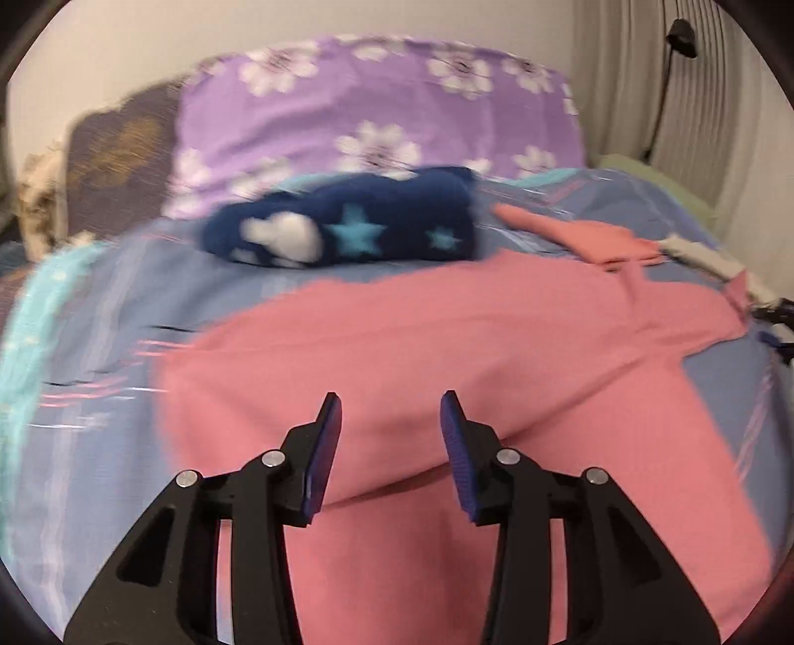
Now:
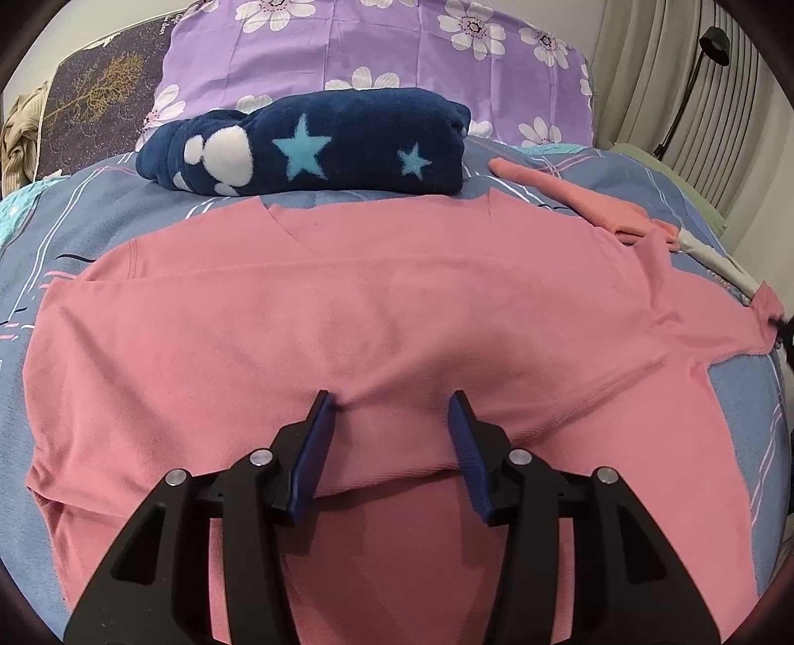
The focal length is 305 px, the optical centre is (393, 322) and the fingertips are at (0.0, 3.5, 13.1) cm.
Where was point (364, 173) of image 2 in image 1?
[403, 249]
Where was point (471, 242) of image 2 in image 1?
[493, 301]
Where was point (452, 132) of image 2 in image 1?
[466, 210]
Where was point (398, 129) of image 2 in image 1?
[427, 214]
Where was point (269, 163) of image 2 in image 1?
[327, 243]
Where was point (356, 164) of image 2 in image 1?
[397, 243]
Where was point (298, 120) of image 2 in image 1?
[344, 206]
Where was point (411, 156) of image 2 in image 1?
[436, 234]
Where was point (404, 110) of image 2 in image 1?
[431, 199]
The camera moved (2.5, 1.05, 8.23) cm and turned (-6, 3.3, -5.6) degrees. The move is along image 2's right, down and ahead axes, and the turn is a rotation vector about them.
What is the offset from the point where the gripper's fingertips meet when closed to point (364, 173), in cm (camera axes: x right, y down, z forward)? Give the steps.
Same point in image 1: (403, 249)
Lens distortion: too large to triangulate
Estimated depth ≈ 21.9 cm
Right of the camera ≈ -2.3 cm
Down from the camera ≈ -11.8 cm
Offset = (right, down, depth) - fingertips = (-2.3, -11.8, 21.9) - (0.0, 3.5, 13.1) = (-2.3, -15.3, 8.8) cm
Would the fingertips close on that exact spot? no
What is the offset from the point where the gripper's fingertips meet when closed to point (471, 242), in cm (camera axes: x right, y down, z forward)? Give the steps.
Same point in image 1: (493, 301)
Lens distortion: small
Without the rotation = (493, 301) rotated by (6, -3.3, 5.6) degrees = (478, 278)
Parallax in y = 278 - 242 = 36 px
Pixels from centre = 278 - 322 = -44 px
Depth = (focal length * move down - pixels from centre * move ahead) / parallax = (305 * 1.05 - (-44) * 8.23) / 36 = (320.25 - (-362.12)) / 36 = 682.37 / 36 = 19.0 cm
Right of the camera ≈ 5.0 cm
Down from the camera ≈ -5.2 cm
Offset = (right, down, depth) - fingertips = (5.0, -5.2, 19.0) - (0.0, 3.5, 13.1) = (5.0, -8.7, 5.9) cm
Would the fingertips close on that exact spot? no
